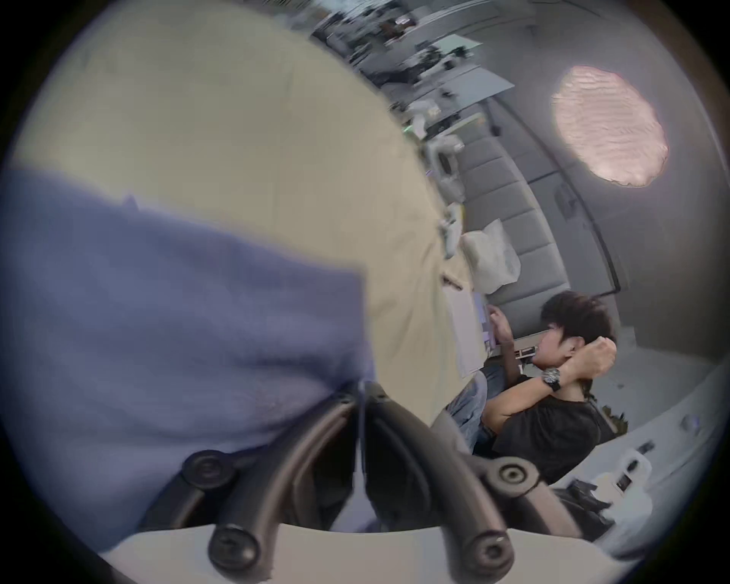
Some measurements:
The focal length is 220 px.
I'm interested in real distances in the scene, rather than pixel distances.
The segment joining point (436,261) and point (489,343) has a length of 0.382 m.
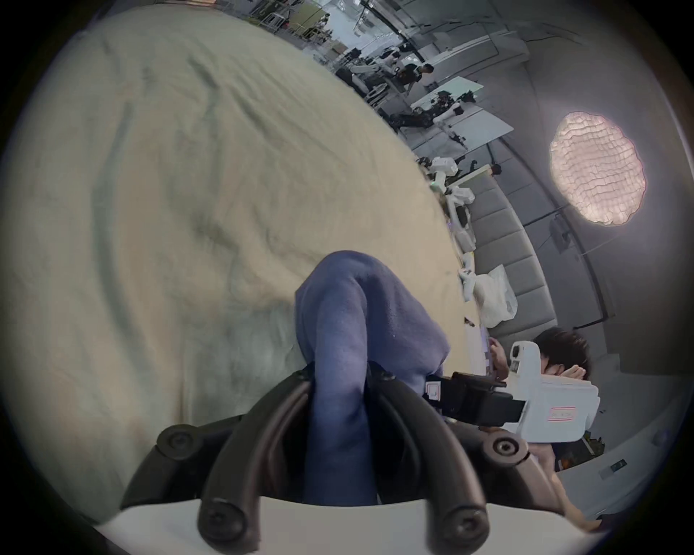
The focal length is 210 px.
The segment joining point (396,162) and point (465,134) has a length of 2.932 m.
